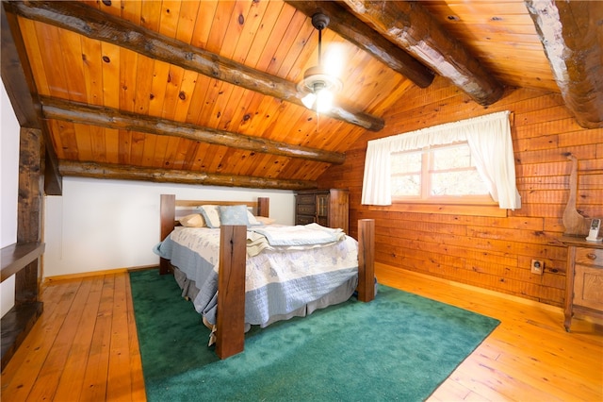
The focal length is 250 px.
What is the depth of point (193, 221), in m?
3.266
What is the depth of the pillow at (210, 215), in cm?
336.7
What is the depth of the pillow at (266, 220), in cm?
388.5
